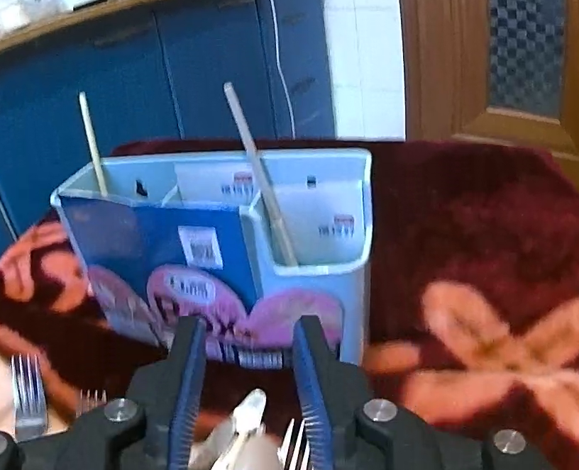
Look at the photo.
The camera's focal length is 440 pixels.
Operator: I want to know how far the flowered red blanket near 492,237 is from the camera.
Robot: It's about 33.3 centimetres away.
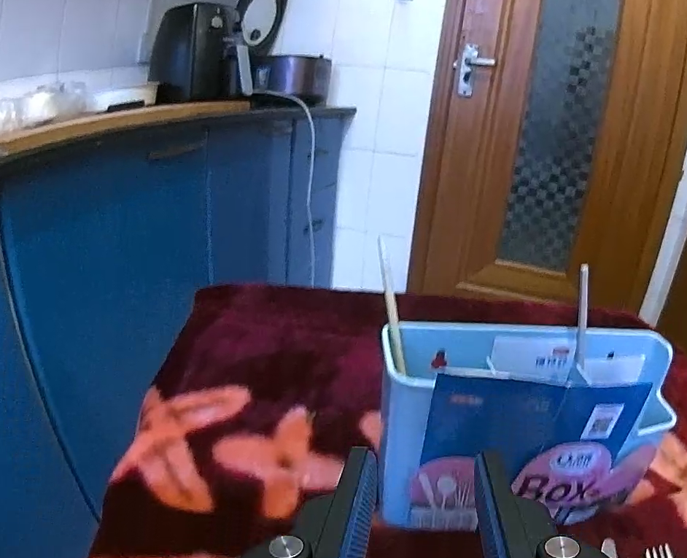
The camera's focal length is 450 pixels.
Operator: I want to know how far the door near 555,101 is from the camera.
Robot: It's about 124.5 centimetres away.
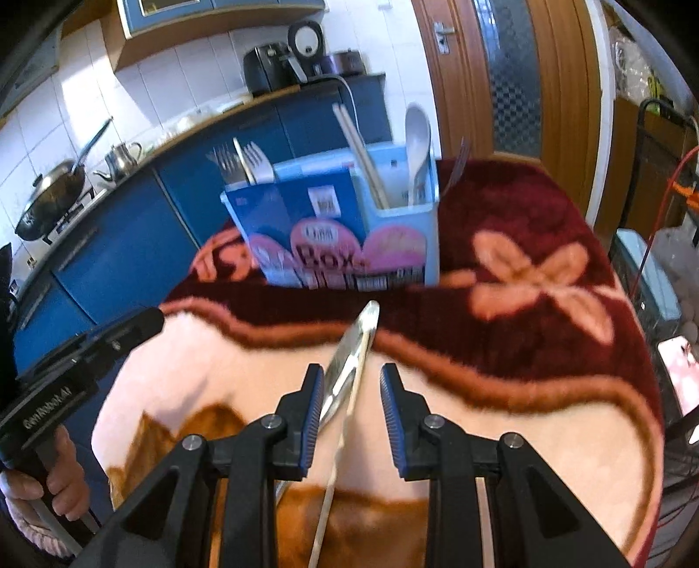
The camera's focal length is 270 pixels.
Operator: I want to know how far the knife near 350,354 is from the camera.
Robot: It's about 19.7 centimetres away.
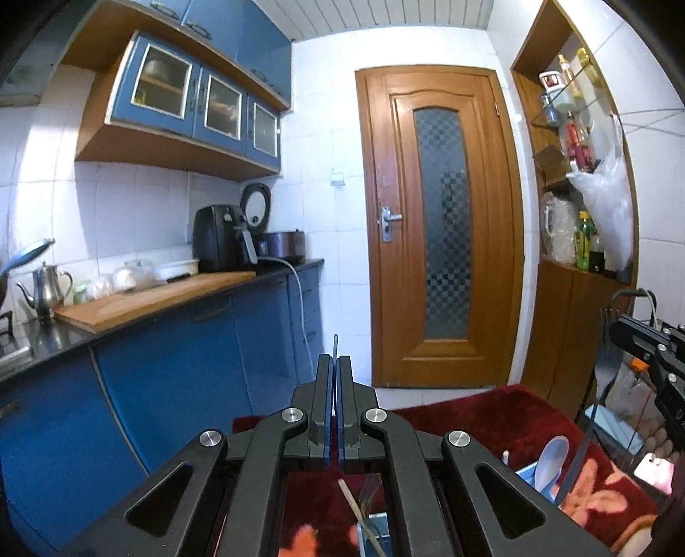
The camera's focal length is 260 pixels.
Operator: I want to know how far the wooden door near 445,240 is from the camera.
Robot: It's about 126.4 centimetres away.
